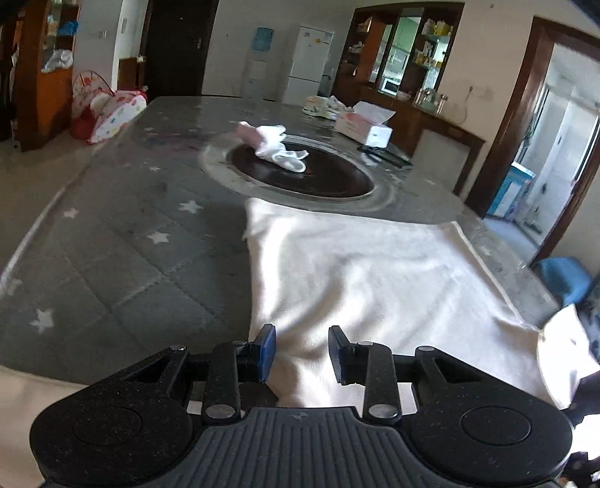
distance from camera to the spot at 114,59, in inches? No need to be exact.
about 79 inches
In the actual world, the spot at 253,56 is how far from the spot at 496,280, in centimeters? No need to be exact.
about 432 centimeters
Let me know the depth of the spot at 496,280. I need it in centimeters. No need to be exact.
about 28 centimeters
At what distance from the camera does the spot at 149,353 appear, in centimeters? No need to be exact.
about 14 centimeters
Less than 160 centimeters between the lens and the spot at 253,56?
no
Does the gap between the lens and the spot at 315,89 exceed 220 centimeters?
yes
